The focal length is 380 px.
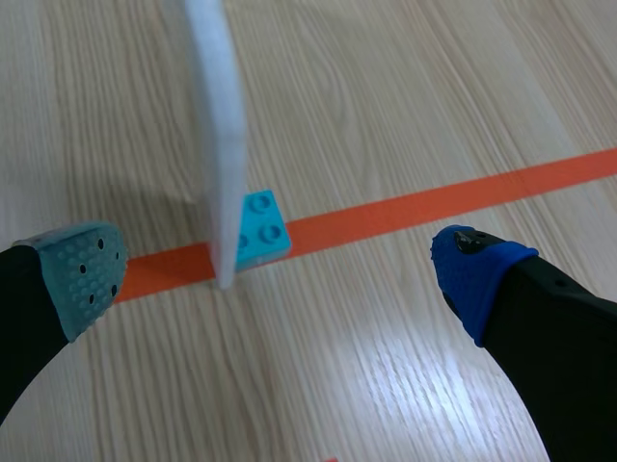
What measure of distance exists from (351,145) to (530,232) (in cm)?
12.5

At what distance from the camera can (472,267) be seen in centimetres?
9.4

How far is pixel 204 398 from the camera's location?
0.170 metres

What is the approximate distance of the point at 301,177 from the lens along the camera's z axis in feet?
0.719

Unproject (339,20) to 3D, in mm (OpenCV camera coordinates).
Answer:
(18, -151, 271)

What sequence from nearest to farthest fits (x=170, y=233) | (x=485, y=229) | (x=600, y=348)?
(x=600, y=348) → (x=170, y=233) → (x=485, y=229)

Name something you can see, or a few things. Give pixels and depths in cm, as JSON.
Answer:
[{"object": "teal brick", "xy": [262, 226], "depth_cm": 18.2}]

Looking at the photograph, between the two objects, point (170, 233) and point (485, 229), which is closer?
point (170, 233)

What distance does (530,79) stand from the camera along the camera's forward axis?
11.21 inches

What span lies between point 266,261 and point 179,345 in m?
0.057

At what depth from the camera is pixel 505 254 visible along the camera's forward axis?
85 mm

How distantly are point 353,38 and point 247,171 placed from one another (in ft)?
0.438

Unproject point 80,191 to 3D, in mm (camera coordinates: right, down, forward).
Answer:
(-121, -20, 193)

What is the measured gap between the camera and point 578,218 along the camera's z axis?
24.6 centimetres

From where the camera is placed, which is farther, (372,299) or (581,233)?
(581,233)

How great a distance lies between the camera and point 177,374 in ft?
0.563

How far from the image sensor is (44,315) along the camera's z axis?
0.272 ft

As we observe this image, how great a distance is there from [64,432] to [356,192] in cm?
18.1
